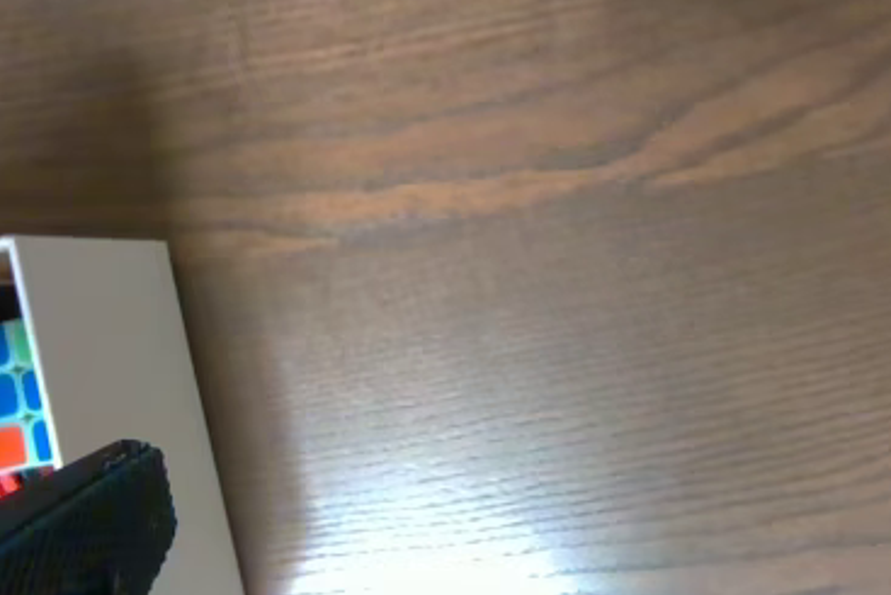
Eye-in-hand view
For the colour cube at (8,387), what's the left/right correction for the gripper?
left: 199 mm
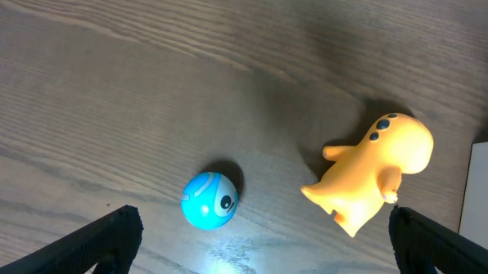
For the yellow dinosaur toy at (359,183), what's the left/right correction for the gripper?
right: 94 mm
